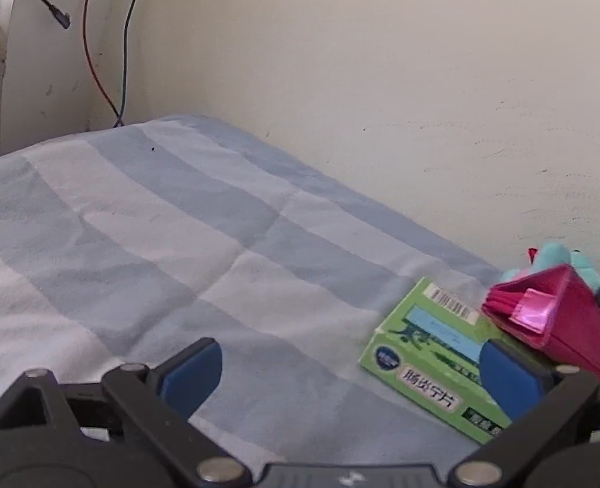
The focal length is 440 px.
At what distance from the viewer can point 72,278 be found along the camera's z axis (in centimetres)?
19.1

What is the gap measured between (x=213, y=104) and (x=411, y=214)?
0.745ft

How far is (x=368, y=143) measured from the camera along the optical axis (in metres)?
0.38

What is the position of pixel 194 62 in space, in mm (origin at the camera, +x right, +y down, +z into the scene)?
(-113, -186, 418)

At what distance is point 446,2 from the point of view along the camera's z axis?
0.31m

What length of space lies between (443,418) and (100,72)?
0.50 metres

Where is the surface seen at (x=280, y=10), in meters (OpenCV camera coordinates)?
(-0.023, -0.214, 0.364)

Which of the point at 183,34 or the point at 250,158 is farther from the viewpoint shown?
the point at 183,34

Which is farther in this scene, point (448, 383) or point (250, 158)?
point (250, 158)

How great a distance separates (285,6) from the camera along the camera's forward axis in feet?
1.18

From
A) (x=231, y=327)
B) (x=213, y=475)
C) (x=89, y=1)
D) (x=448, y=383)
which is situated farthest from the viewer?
(x=89, y=1)

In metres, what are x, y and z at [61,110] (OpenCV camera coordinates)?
(-0.286, -0.155, 0.448)

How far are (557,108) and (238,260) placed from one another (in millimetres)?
280

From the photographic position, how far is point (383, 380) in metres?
0.20

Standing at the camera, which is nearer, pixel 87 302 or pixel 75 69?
pixel 87 302

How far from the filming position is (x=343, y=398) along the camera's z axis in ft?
0.62

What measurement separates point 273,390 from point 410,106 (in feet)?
0.90

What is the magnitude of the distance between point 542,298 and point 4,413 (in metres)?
0.24

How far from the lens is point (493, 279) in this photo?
0.35m

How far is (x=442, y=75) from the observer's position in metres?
0.33

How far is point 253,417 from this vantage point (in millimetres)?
165

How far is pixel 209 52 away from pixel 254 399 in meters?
0.35

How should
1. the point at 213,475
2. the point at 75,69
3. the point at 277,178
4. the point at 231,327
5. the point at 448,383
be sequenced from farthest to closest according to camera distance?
1. the point at 75,69
2. the point at 277,178
3. the point at 231,327
4. the point at 448,383
5. the point at 213,475
